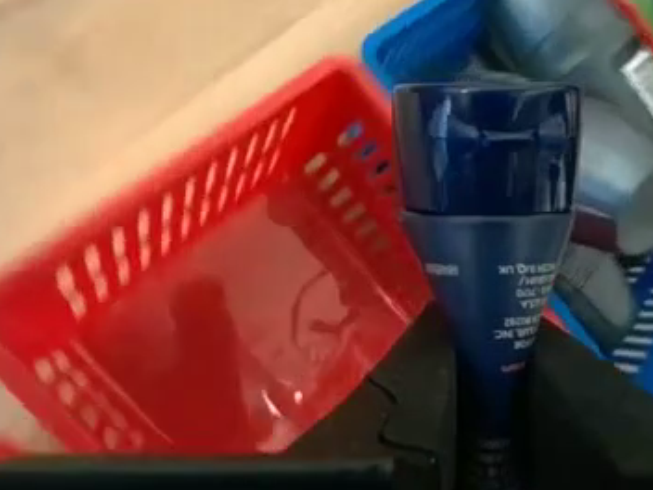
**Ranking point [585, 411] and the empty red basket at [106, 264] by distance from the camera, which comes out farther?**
The empty red basket at [106, 264]

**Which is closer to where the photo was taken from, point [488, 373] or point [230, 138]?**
Point [488, 373]

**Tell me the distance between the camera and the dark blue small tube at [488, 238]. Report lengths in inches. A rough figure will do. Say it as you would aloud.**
Three inches

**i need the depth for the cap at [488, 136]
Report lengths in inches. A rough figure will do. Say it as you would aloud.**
Three inches

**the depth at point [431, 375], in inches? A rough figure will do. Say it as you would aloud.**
Three inches

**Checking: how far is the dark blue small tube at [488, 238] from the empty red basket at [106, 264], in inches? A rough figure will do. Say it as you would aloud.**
Five inches

